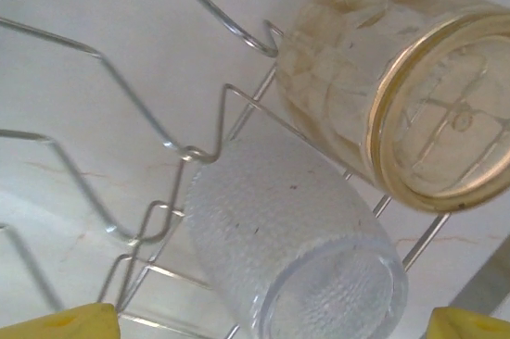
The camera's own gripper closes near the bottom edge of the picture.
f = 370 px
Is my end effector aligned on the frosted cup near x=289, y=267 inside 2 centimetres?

yes

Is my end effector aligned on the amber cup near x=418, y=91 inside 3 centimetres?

no

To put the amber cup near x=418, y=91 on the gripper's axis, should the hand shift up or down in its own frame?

Move up.

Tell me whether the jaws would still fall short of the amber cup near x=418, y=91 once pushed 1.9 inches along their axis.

no

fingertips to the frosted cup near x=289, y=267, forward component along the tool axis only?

I'd say 0.012 metres.

